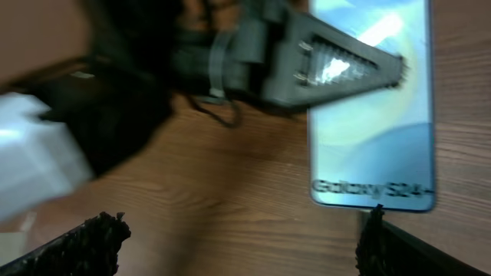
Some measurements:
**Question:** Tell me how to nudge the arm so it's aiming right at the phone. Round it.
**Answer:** 9 centimeters right, 1 centimeter up

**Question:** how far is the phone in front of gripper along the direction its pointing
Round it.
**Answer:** 8 centimeters

